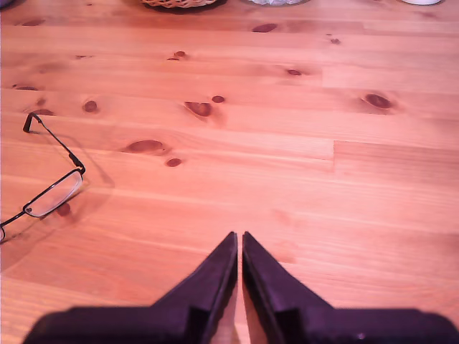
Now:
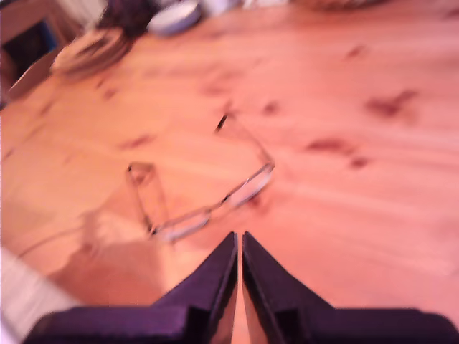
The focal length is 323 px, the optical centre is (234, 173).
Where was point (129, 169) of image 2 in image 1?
out of view
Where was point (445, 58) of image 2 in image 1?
[251, 67]
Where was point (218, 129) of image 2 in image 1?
[25, 130]
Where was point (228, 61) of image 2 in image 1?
[46, 52]
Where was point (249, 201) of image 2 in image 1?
[56, 209]
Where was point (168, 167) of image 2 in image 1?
out of view
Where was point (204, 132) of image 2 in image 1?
[9, 131]
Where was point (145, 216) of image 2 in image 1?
out of view
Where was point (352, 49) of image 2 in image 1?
[177, 50]
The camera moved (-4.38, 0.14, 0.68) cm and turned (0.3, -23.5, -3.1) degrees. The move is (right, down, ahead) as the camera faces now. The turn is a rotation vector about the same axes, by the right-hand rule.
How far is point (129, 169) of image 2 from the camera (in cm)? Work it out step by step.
Same point in image 1: out of view, so can't triangulate
Estimated depth ≈ 41.6 cm
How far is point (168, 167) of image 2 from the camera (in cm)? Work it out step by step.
Same point in image 1: out of view, so can't triangulate
Estimated depth ≈ 39.1 cm
